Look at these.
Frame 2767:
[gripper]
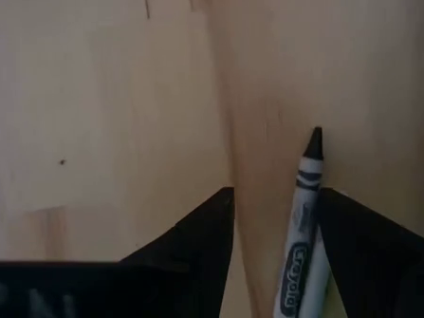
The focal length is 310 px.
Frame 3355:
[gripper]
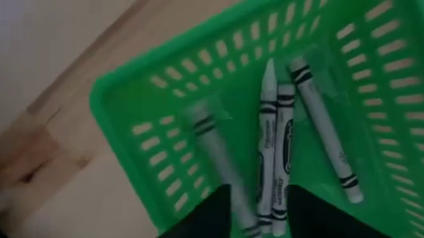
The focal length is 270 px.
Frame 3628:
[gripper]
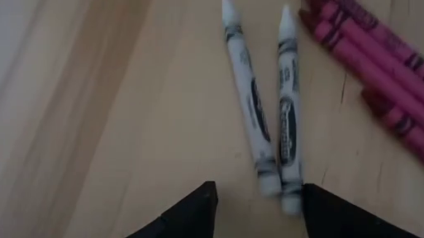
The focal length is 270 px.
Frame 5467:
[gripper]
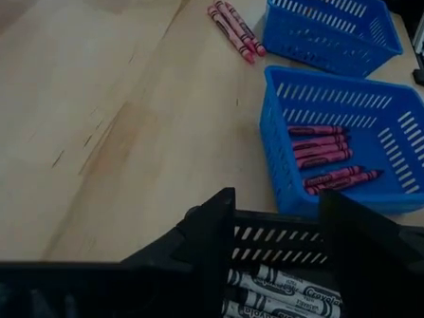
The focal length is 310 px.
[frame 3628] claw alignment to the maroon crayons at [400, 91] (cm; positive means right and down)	(5.6, -4.1)
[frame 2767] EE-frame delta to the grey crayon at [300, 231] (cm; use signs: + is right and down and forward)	(0.8, 1.2, -0.1)
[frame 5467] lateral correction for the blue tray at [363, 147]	right
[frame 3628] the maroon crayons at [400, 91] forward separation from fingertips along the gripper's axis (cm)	1.3
